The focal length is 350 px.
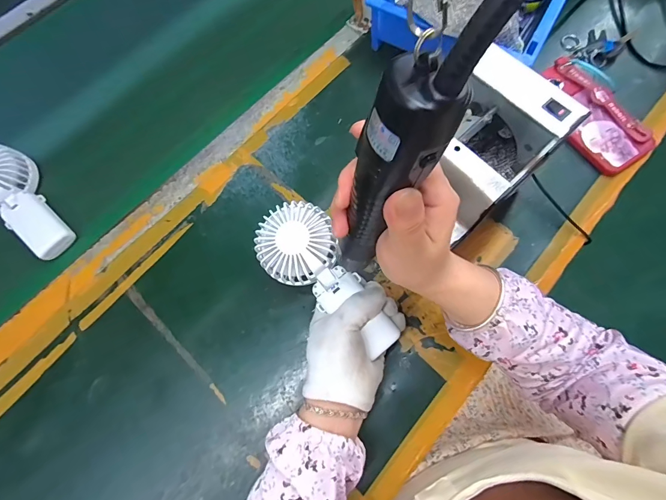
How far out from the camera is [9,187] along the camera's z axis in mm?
445

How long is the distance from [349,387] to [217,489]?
18.3 centimetres

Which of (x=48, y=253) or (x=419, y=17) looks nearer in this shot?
(x=419, y=17)

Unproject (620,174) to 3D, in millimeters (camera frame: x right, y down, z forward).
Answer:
(349, -92, 409)

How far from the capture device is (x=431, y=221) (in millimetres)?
214

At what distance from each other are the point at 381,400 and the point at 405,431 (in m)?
0.04

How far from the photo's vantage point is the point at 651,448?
0.23m

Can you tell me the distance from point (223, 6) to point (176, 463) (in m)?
0.68

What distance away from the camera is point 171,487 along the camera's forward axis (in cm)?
36.6

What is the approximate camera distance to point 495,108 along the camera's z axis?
1.023 feet

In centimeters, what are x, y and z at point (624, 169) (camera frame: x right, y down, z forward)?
(35.3, -9.7, 40.8)

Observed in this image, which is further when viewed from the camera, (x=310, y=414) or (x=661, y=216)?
(x=661, y=216)

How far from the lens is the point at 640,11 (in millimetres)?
476

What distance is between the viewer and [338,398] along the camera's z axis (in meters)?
0.31

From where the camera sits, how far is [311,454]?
30.2cm

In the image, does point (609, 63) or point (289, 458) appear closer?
point (289, 458)

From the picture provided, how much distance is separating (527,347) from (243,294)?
29.4 cm

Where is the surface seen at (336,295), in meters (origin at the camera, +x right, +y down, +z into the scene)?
(0.003, 0.045, 0.351)

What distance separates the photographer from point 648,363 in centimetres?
27.8

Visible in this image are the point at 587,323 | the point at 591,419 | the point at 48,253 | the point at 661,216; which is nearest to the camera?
the point at 591,419

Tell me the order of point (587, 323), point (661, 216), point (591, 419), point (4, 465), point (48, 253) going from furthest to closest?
point (661, 216) → point (48, 253) → point (4, 465) → point (587, 323) → point (591, 419)

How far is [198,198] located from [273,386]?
0.25 metres

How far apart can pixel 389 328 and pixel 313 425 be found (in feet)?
0.36
